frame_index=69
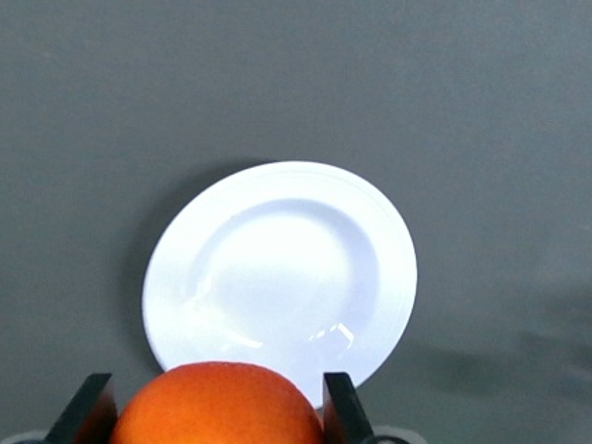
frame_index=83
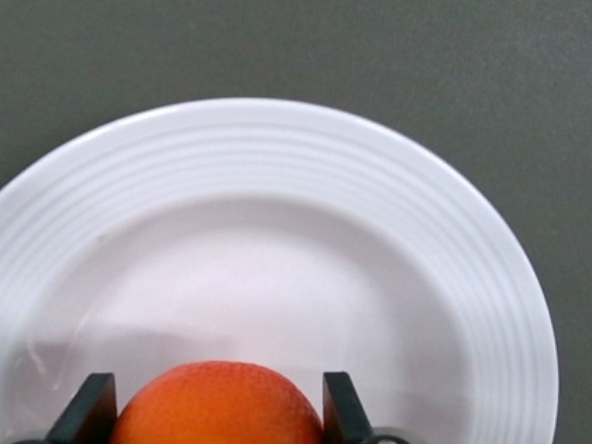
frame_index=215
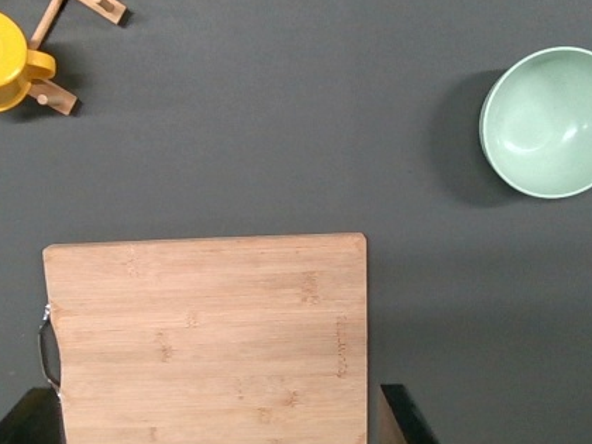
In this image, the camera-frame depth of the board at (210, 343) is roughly 57.0 centimeters.
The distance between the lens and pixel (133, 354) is 56.8 centimeters.
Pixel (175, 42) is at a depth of 52.4 centimeters.
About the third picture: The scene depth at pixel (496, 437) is 62.2 centimeters.
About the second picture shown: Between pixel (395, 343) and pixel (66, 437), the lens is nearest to pixel (66, 437).
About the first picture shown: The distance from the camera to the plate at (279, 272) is 45.5 centimeters.
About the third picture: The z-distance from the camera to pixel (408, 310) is 58.8 centimeters.
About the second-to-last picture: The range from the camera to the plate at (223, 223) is 18.9 centimeters.
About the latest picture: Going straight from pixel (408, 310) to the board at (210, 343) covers 21.1 centimeters.
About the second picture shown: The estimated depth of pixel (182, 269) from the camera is 19.5 centimeters.
